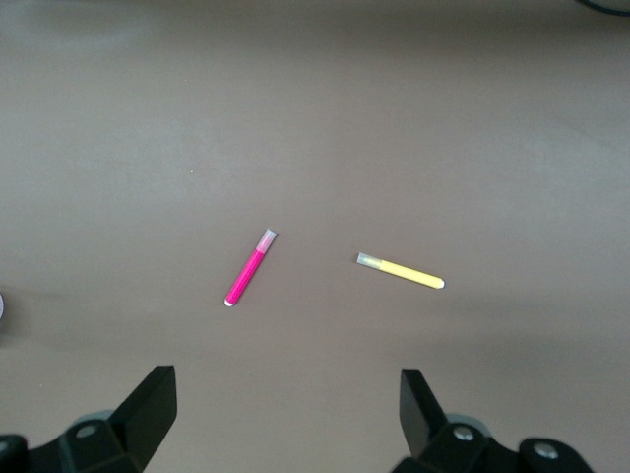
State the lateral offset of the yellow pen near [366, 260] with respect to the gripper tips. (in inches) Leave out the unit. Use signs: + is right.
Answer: 3
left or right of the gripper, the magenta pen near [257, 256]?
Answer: left
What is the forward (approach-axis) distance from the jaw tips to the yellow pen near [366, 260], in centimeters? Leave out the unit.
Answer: 41
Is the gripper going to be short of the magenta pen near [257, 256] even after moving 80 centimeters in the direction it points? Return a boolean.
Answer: false
